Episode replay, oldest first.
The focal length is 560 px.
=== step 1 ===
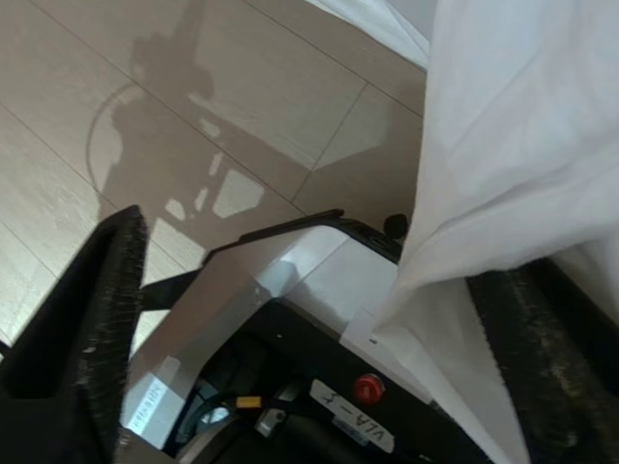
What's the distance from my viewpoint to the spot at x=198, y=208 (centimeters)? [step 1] About 88.6 cm
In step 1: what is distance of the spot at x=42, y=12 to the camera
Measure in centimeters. About 97.5 cm
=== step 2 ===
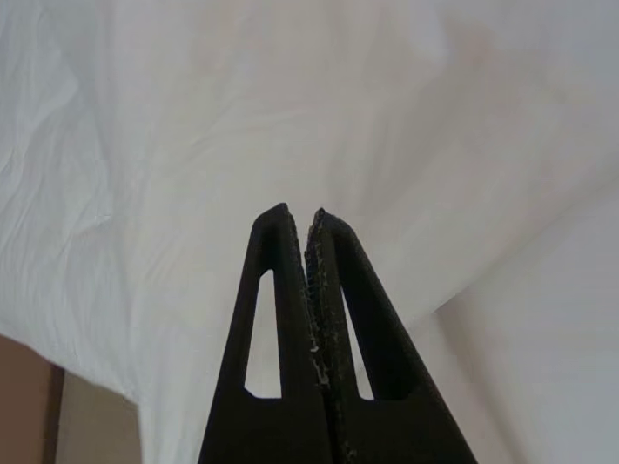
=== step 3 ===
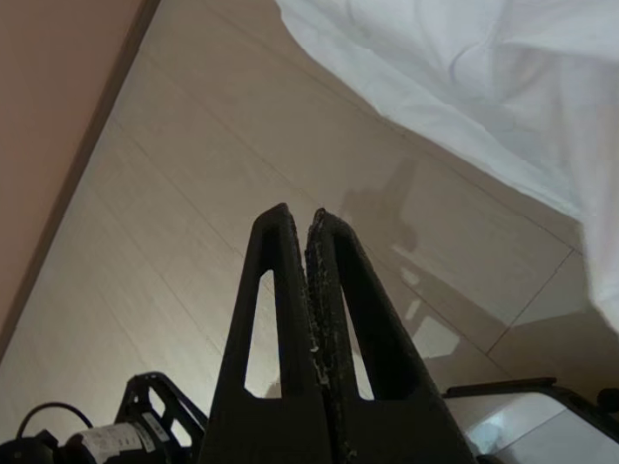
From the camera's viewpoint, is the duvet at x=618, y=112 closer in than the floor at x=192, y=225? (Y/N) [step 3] Y
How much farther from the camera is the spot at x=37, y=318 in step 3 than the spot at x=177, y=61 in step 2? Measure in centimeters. 159.4 cm
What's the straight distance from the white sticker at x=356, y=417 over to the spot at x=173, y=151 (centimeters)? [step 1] About 54.5 cm
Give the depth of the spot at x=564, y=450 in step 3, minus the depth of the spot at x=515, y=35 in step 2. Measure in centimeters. 29.8 cm
